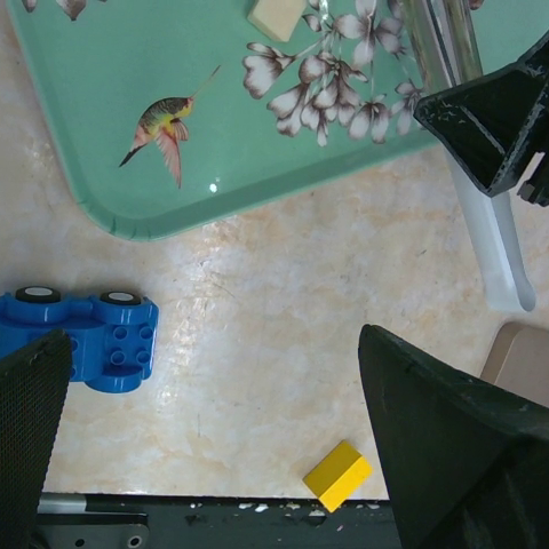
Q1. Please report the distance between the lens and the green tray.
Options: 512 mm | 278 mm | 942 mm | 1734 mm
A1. 278 mm

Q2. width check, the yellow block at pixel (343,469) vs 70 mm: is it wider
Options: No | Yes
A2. No

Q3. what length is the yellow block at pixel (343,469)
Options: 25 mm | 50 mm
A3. 50 mm

